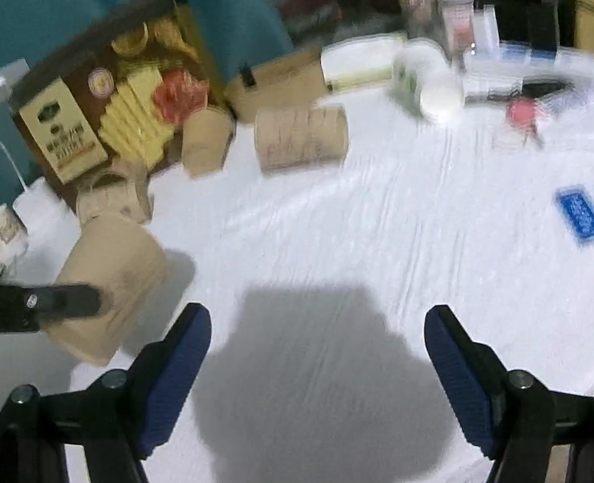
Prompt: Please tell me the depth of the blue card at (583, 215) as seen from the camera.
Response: 19.3cm

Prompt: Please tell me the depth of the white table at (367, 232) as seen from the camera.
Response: 27.1cm

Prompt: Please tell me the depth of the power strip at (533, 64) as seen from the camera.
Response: 31.5cm

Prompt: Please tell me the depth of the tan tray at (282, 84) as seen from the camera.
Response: 46.3cm

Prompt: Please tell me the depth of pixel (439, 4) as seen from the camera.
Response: 40.5cm

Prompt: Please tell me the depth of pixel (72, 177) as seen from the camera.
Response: 49.0cm

